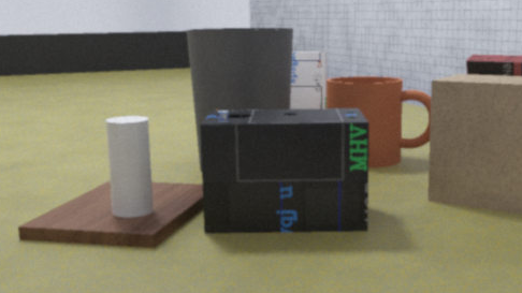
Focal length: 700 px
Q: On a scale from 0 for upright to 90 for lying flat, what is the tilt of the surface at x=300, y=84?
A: About 23 deg
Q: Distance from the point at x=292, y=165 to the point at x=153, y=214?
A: About 10.5 cm
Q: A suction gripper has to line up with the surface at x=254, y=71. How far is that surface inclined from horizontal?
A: About 87 deg
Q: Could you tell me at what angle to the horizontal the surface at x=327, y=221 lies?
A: About 90 deg
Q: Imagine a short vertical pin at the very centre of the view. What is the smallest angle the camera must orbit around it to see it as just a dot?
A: About 79 deg
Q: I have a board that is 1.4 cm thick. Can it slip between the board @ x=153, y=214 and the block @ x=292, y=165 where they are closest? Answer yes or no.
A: No
